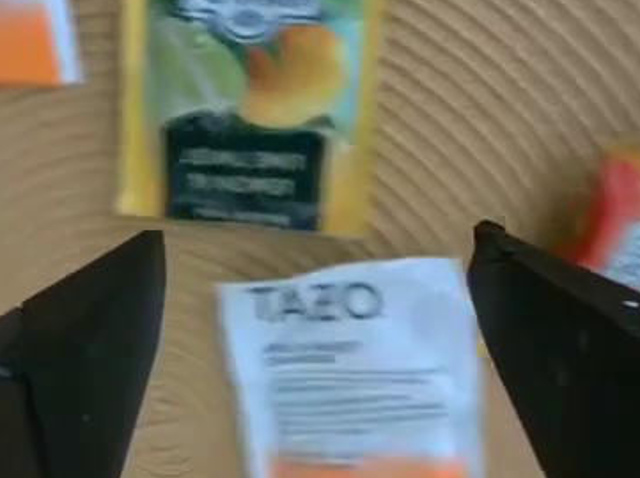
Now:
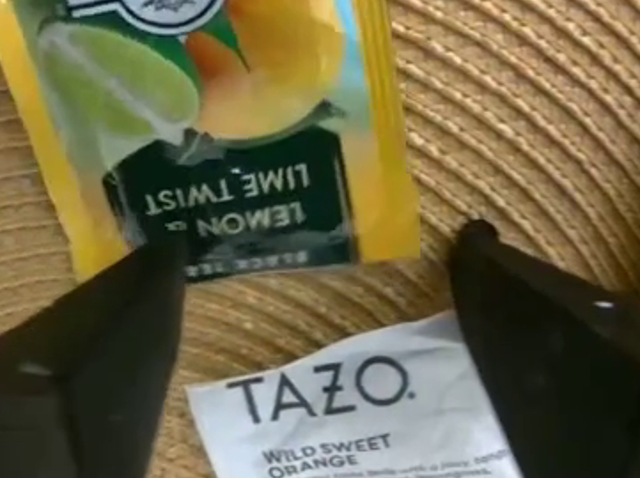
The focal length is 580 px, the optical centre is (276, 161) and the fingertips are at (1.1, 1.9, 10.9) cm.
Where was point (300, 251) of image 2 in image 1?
[284, 215]
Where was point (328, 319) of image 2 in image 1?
[312, 252]
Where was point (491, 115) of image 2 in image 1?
[433, 139]
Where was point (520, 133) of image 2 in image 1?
[451, 153]
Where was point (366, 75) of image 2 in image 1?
[353, 103]
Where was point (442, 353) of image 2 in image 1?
[407, 286]
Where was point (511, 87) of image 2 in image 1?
[450, 121]
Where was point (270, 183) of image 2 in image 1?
[274, 161]
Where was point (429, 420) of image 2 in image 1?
[393, 335]
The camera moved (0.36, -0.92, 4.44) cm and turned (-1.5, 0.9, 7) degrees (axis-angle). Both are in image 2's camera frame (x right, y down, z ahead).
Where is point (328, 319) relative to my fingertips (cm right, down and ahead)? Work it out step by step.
In image 1: (312, 252)
Lens distortion: small
Without the rotation = (312, 252) rotated by (1.5, -0.9, -7) degrees = (313, 232)
Shift in y = 232 - 319 = -87 px
Pixels from centre = 232 - 161 = 71 px
Depth = (focal length * move down - pixels from centre * move ahead) / shift = (580 * (-0.92) - 71 * 4.44) / (-87) = (-533.6 - 315.24) / (-87) = -848.84 / (-87) = 9.8 cm
Right of the camera = (x - centre x) * depth / focal length = (328 - 276) * 9.8 / 580 = 0.9 cm
Down from the camera = (y - centre y) * depth / focal length = (319 - 161) * 9.8 / 580 = 2.7 cm
From the fingertips = (right, down, depth) - fingertips = (0.9, 2.7, 9.8) - (1.1, 1.9, 10.9) = (-0.2, 0.8, -1.1) cm
Would the fingertips close on that exact spot? yes
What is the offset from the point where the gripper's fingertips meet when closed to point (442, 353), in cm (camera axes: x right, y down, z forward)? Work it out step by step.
In image 1: (407, 286)
Lens distortion: small
Without the rotation = (407, 286) rotated by (1.5, -0.9, -7) degrees = (410, 254)
Shift in y = 254 - 353 = -99 px
Pixels from centre = 254 - 161 = 93 px
Depth = (focal length * move down - pixels from centre * move ahead) / shift = (580 * (-0.92) - 93 * 4.44) / (-99) = (-533.6 - 412.92) / (-99) = -946.52 / (-99) = 9.6 cm
Right of the camera = (x - centre x) * depth / focal length = (442 - 276) * 9.6 / 580 = 2.7 cm
Down from the camera = (y - centre y) * depth / focal length = (353 - 161) * 9.6 / 580 = 3.2 cm
From the fingertips = (right, down, depth) - fingertips = (2.7, 3.2, 9.6) - (1.1, 1.9, 10.9) = (1.6, 1.3, -1.3) cm
Would the fingertips close on that exact spot? yes
